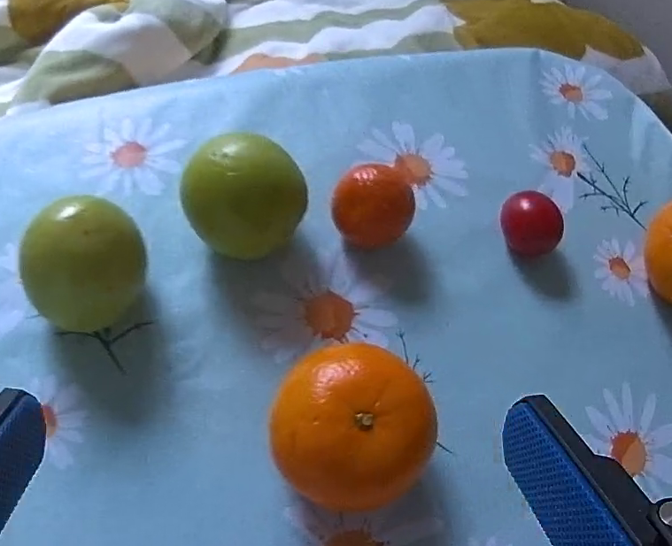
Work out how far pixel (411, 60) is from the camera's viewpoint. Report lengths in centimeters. 33.2 centimeters
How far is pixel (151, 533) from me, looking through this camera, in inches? 6.9 inches
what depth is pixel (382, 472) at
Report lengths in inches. 6.5 inches
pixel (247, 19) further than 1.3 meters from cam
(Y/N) N
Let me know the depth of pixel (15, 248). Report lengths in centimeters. 22.5 centimeters
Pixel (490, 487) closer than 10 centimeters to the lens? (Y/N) N
